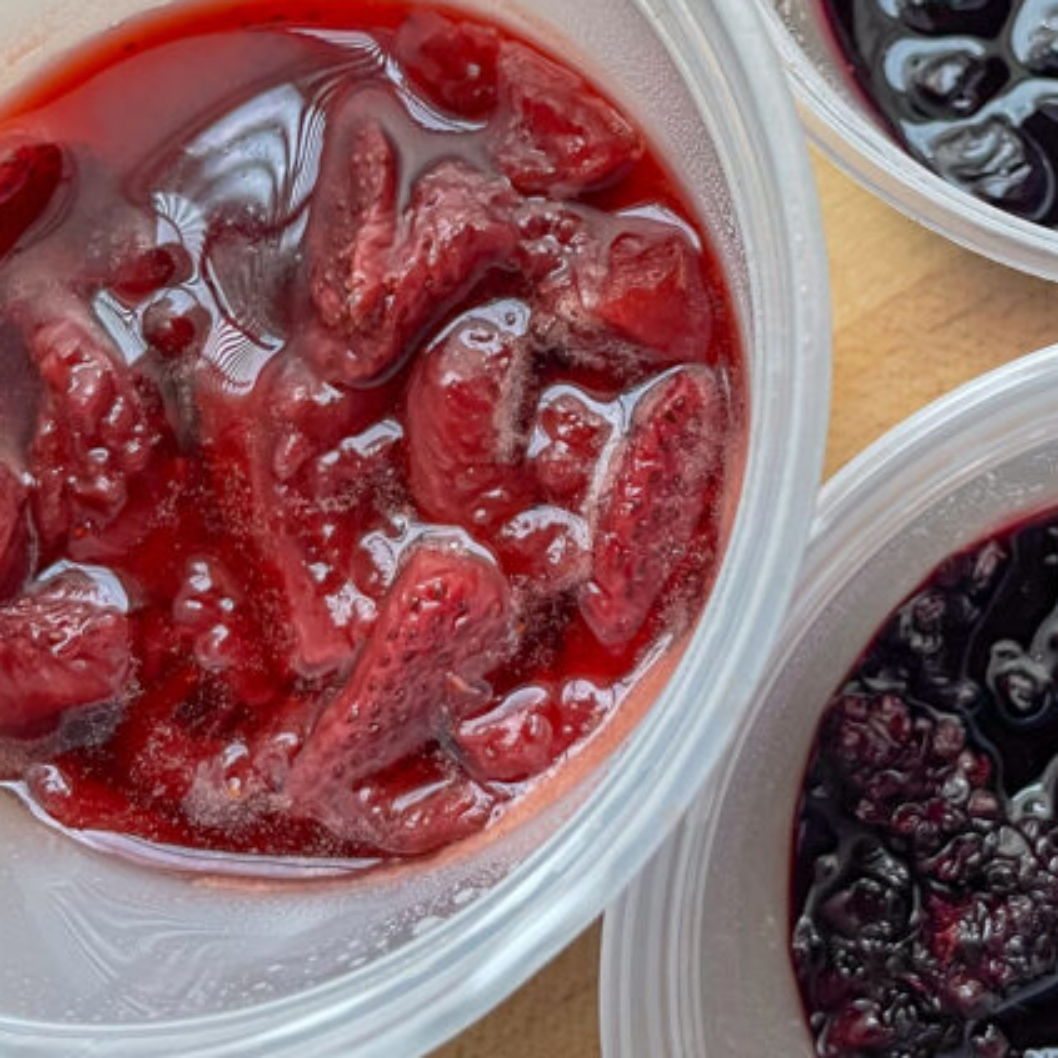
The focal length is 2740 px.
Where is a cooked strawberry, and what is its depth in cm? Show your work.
Position in the image: (393, 248)
Endpoints: (338, 381), (438, 163)
Span in the image = sqrt((438 - 338)**2 + (381 - 163)**2) = 240 px
True span ~ 2.6 cm
Depth = focal length * true span / span in the image = 2740 * 2.6 / 240 = 29.7 cm
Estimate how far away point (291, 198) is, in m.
0.307
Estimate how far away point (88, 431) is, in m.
0.300
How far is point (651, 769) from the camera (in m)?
0.280
